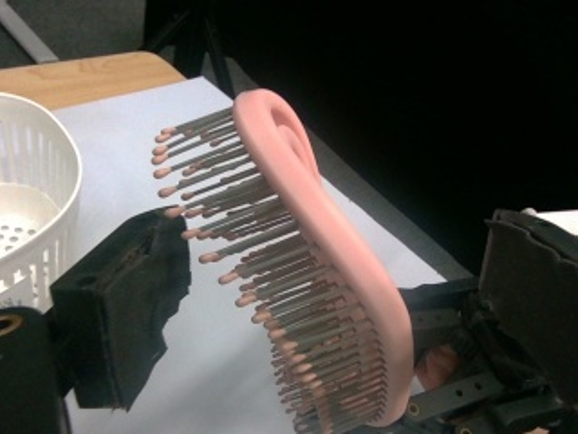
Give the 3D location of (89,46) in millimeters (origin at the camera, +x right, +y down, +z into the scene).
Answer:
(-786, -673, 1555)

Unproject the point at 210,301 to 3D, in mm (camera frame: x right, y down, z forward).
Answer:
(-61, 66, 308)

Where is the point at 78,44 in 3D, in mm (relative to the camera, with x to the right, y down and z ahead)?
(-816, -670, 1532)

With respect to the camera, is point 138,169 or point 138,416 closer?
point 138,416

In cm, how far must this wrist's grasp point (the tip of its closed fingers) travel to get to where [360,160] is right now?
108.3

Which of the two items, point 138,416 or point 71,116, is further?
point 71,116

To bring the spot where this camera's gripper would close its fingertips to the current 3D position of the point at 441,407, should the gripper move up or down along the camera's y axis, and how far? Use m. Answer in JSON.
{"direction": "down", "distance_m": 0.071}

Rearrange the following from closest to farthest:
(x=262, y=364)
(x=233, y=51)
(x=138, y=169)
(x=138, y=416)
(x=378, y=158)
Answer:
(x=138, y=416) < (x=262, y=364) < (x=138, y=169) < (x=378, y=158) < (x=233, y=51)

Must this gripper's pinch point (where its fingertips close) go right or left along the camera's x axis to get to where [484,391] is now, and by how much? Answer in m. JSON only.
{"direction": "right", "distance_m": 0.072}

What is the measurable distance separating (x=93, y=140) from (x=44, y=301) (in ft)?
0.635

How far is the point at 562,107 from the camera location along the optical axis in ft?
2.426

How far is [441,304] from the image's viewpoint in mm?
202

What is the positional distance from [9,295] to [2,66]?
1.480 meters

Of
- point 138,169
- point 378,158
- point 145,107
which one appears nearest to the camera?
point 138,169

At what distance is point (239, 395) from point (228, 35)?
138.6cm

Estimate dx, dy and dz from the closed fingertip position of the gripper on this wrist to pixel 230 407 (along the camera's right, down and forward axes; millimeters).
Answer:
(-51, 120, 149)

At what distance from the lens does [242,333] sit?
11.80 inches

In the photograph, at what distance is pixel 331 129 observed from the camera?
1202mm

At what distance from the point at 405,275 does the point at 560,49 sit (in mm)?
616

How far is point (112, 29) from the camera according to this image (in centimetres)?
169.0

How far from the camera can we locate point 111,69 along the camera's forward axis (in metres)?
0.484

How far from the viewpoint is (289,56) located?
1.227 metres

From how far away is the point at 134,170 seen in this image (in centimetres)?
36.6

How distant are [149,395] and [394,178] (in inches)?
37.80

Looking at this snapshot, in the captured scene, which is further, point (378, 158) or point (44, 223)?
point (378, 158)

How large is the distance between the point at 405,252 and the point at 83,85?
406mm

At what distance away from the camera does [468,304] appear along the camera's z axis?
0.195 metres
